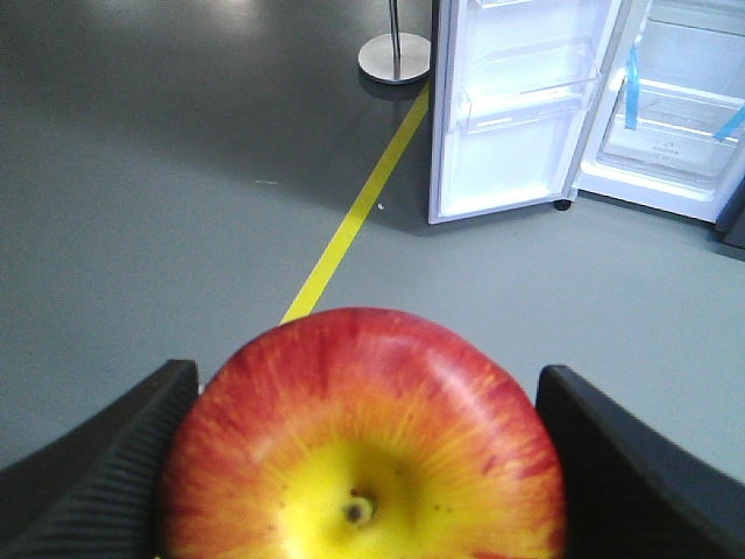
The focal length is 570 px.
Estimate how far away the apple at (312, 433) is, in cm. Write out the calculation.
Real size ≈ 6.3 cm
Edges: (177, 433), (546, 433)
Size in pixels = 546 - 177 = 369 px
Depth = focal length * real size / size in pixels = 570 * 6.3 / 369 = 9.7 cm
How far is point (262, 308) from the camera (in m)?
1.43
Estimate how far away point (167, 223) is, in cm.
162.9
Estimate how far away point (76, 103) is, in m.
2.00
